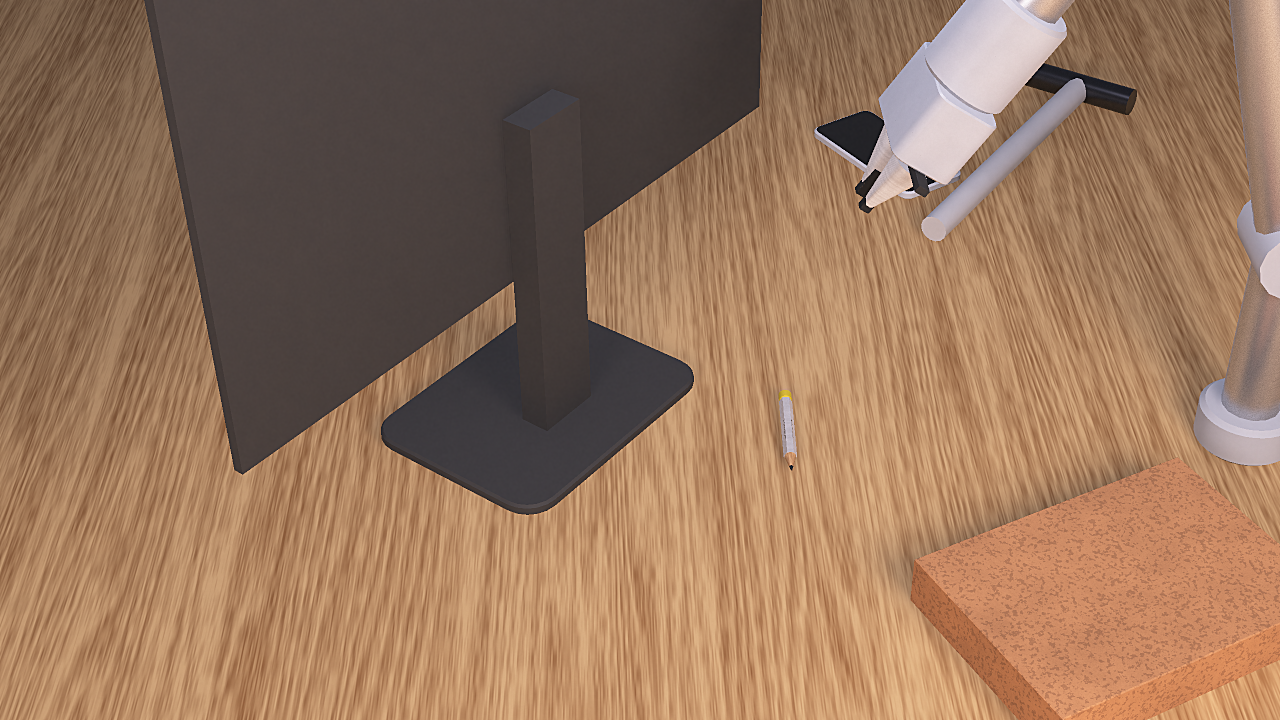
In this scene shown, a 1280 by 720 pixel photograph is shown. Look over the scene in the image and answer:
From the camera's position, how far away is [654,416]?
1.473 m

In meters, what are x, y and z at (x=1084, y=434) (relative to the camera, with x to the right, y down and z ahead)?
(0.349, 0.058, 1.458)

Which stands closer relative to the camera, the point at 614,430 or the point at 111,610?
the point at 111,610

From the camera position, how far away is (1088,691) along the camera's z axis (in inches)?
46.86

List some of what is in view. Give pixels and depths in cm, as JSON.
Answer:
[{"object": "pencil", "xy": [787, 427], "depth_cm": 145.5}]

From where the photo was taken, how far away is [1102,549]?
129.5 cm

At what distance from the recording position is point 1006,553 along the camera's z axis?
4.243ft

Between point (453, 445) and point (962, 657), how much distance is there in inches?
16.79

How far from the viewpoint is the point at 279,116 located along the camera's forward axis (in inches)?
44.27

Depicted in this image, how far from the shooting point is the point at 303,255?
46.78 inches

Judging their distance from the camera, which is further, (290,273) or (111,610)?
(111,610)

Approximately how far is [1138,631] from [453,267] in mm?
532

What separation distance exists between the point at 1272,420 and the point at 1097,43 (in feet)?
2.229

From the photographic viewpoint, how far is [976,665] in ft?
4.115

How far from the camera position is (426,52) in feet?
3.982

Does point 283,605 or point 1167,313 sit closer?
point 283,605

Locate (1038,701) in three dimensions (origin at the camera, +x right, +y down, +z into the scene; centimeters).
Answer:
(25.6, 21.9, 119.3)

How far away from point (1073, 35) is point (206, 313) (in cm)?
116.3
